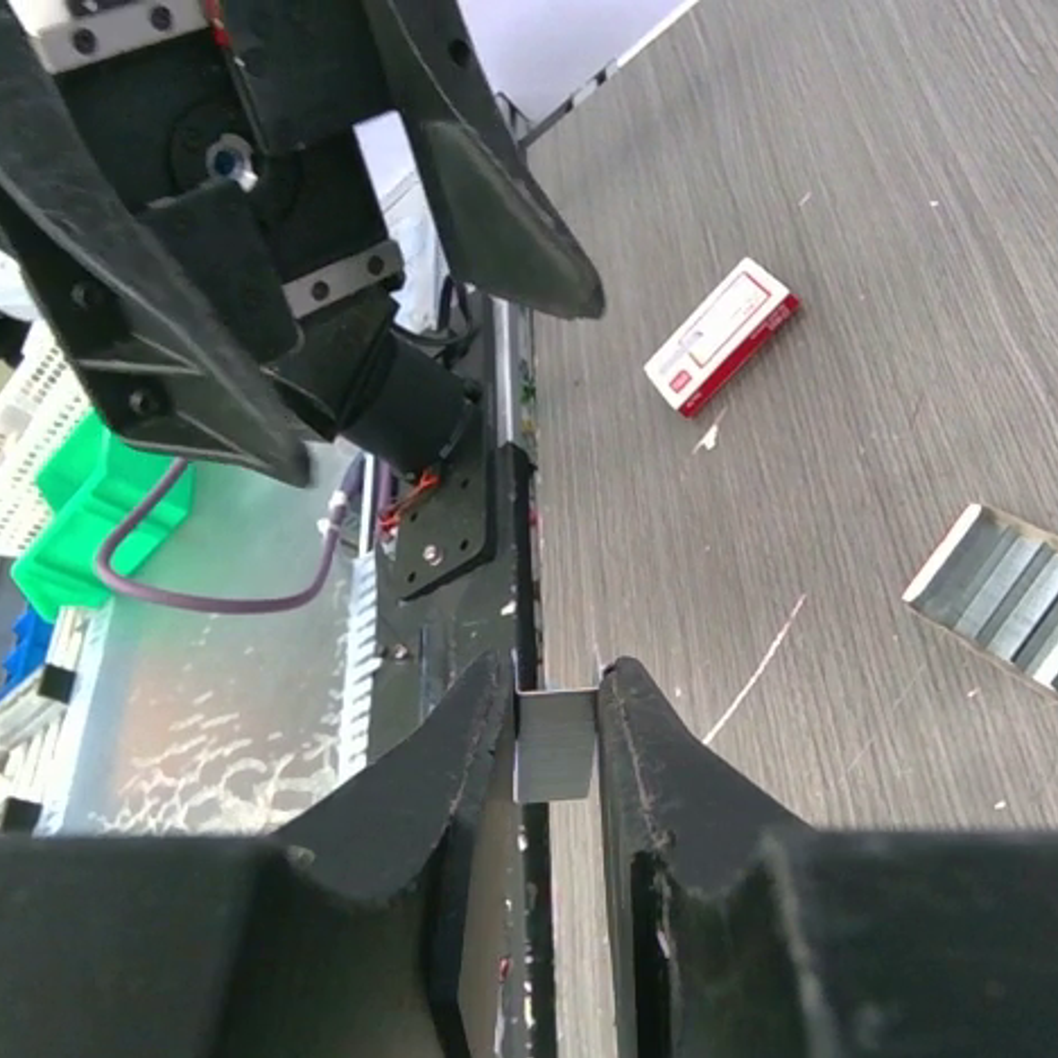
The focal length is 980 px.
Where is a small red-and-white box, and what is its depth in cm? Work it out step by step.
Location: (749, 306)
Edge pixels: (662, 397), (774, 278)
Span in pixels = √((774 - 662)² + (397 - 278)²) = 163 px
Physical span ≈ 6.8 cm
Distance = focal length · physical span / span in pixels = 980 · 6.8 / 163 = 40.9 cm
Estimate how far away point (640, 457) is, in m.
0.443
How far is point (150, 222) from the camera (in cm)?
24.4
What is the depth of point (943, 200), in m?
0.383
